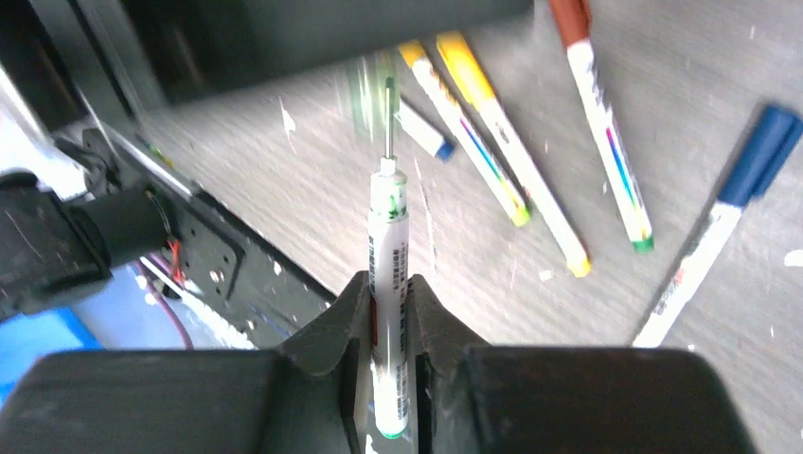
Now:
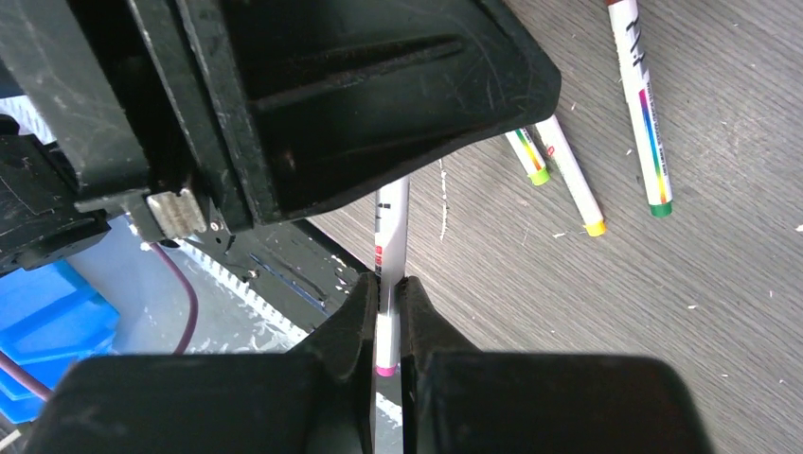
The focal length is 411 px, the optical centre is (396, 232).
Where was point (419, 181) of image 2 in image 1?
[408, 224]
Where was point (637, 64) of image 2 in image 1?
[600, 101]
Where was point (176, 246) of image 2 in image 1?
[178, 297]
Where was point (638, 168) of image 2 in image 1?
[614, 204]
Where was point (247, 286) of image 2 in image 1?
[245, 337]
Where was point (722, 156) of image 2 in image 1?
[697, 190]
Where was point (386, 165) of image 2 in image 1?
moved
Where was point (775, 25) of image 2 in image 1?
[722, 64]
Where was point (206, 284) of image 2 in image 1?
[206, 337]
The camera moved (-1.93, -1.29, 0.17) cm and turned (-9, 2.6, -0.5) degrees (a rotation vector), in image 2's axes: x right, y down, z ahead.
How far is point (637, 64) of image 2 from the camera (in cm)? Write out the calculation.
In image 1: (600, 101)
Lens distortion: small
Without the rotation = (600, 101) rotated by (9, -2.6, 0.5) degrees = (591, 31)
Parallax in x = 591 - 637 = -46 px
Pixels from centre = 591 - 396 = 195 px
Depth = (focal length * move right - pixels from centre * move ahead) / parallax = (411 * (-1.93) - 195 * 0.17) / (-46) = (-793.23 - 33.15) / (-46) = -826.38 / (-46) = 18.0 cm
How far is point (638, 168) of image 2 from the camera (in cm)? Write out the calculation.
In image 1: (614, 204)
Lens distortion: small
Without the rotation = (614, 204) rotated by (9, -2.6, 0.5) degrees = (596, 141)
Parallax in x = 596 - 638 = -42 px
Pixels from centre = 596 - 396 = 200 px
Depth = (focal length * move right - pixels from centre * move ahead) / parallax = (411 * (-1.93) - 200 * 0.17) / (-42) = (-793.23 - 34) / (-42) = -827.23 / (-42) = 19.7 cm
